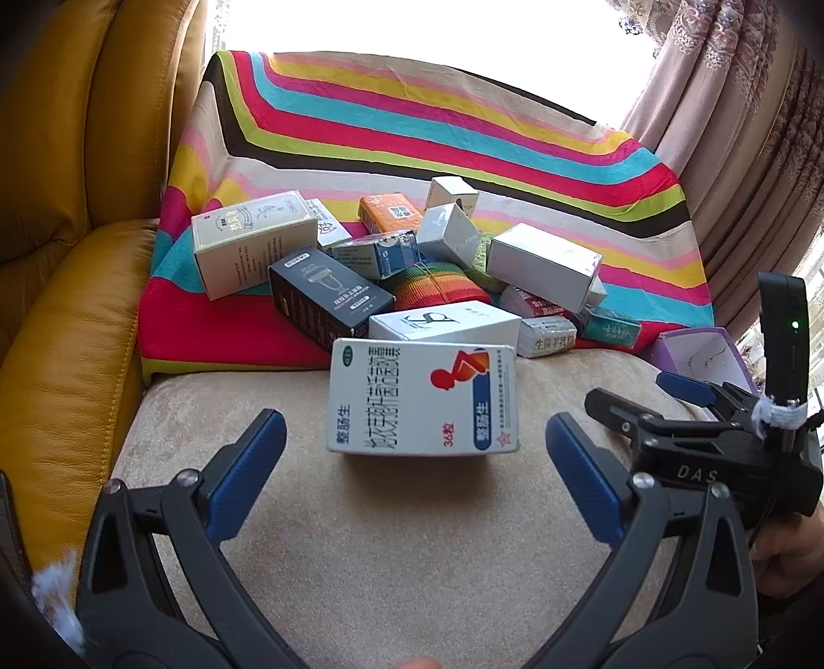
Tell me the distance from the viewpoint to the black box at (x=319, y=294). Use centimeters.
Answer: About 18.9 centimeters.
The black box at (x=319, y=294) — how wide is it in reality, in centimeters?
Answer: About 5.2 centimeters.
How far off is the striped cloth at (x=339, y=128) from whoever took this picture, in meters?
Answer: About 0.445 meters.
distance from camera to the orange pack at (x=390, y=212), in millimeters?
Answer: About 289 millimeters.
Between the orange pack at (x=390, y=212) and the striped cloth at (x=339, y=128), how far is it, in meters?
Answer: About 0.287 meters.
